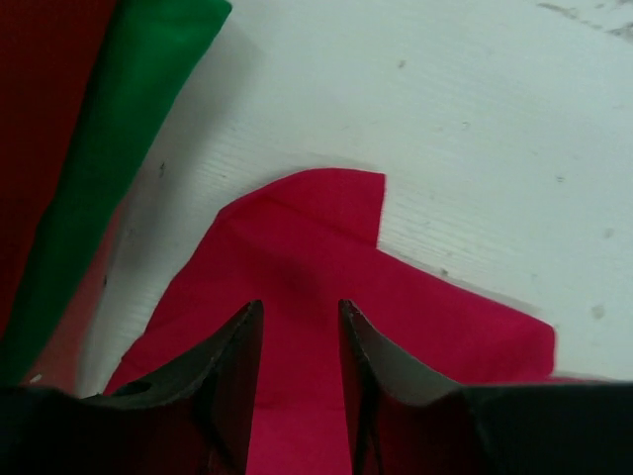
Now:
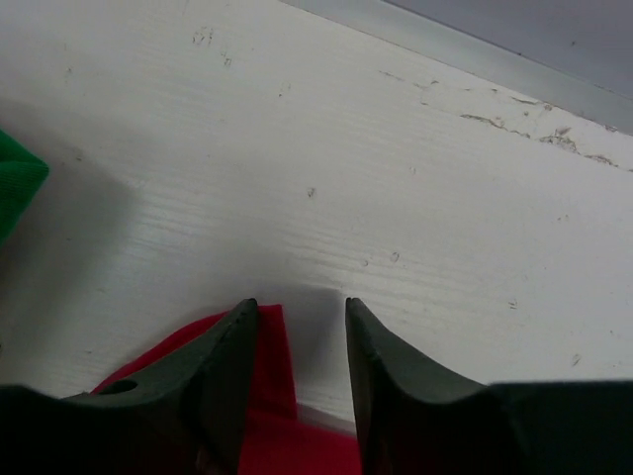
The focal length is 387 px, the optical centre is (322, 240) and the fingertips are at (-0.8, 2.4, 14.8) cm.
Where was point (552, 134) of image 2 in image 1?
[625, 24]
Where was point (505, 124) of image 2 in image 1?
[579, 14]
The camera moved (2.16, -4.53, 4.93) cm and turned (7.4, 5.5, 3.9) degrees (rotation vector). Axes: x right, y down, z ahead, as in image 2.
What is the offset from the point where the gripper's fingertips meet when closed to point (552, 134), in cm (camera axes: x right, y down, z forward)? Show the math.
Same point in image 1: (625, 24)
Lens distortion: small
With the camera's turn undone = (625, 24) rotated by (-7.4, -5.5, -3.9) degrees = (542, 80)
Parallax in y = 80 - 134 = -54 px
Pixels from centre = 80 - 240 = -160 px
Depth = (focal length * move down - pixels from centre * move ahead) / parallax = (387 * (-4.53) - (-160) * 4.93) / (-54) = (-1753.11 - (-788.8)) / (-54) = -964.31 / (-54) = 17.9 cm
Right of the camera ≈ 10.8 cm
Down from the camera ≈ -5.0 cm
From the fingertips = (right, down, depth) - fingertips = (10.8, -5.0, 17.9) - (-0.8, 2.4, 14.8) = (11.6, -7.4, 3.1) cm
If I closed now, would that point be between the fingertips? no
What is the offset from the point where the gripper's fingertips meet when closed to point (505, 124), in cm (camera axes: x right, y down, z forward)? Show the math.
Same point in image 1: (579, 14)
Lens distortion: small
With the camera's turn undone = (579, 14) rotated by (-7.4, -5.5, -3.9) degrees = (502, 73)
Parallax in y = 73 - 124 = -51 px
Pixels from centre = 73 - 240 = -167 px
Depth = (focal length * move down - pixels from centre * move ahead) / parallax = (387 * (-4.53) - (-167) * 4.93) / (-51) = (-1753.11 - (-823.31)) / (-51) = -929.8 / (-51) = 18.2 cm
Right of the camera = (x - centre x) * depth / focal length = (505 - 322) * 18.2 / 387 = 8.6 cm
Down from the camera = (y - centre y) * depth / focal length = (124 - 240) * 18.2 / 387 = -5.5 cm
From the fingertips = (right, down, depth) - fingertips = (8.6, -5.5, 18.2) - (-0.8, 2.4, 14.8) = (9.4, -7.9, 3.4) cm
If I closed now, would that point be between the fingertips? no
